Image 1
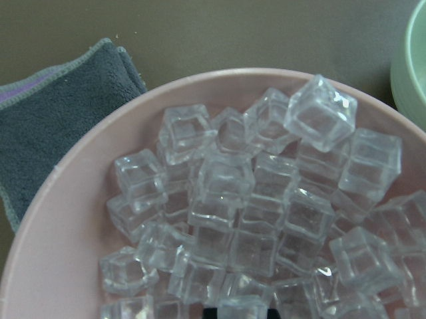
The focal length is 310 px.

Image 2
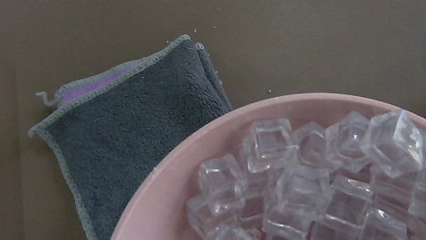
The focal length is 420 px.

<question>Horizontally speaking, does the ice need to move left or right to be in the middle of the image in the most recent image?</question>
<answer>Left.</answer>
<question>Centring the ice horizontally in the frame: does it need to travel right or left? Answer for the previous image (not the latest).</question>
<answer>Left.</answer>
